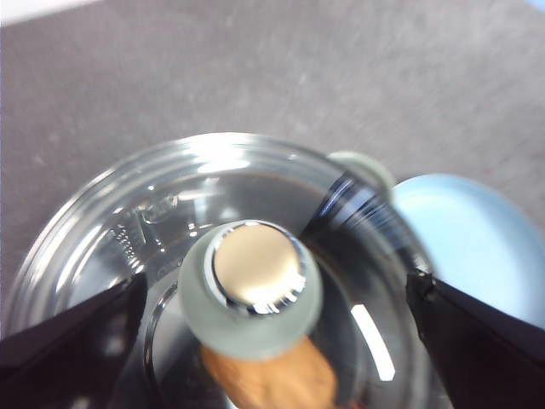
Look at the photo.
In the wrist view, the vertical jog that puts the tool tip in line with the lid at (356, 296) is 4.1 in down.
To grasp the lid at (356, 296), the jaws have to slide right.
Along where the gripper points, the separation between its tips and the lid at (356, 296) is 5.9 in.
